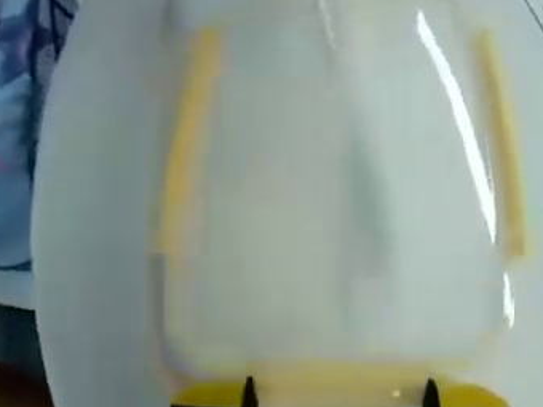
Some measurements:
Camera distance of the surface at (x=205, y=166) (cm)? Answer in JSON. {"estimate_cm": 22.1}
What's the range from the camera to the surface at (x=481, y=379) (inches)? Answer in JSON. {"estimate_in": 7.1}
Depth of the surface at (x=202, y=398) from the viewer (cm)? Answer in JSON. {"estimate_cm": 8.7}
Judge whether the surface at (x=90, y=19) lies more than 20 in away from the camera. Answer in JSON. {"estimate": false}
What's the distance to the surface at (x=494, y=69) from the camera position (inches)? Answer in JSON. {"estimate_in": 10.3}
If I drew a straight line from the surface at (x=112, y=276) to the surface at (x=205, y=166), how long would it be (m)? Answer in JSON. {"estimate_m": 0.096}
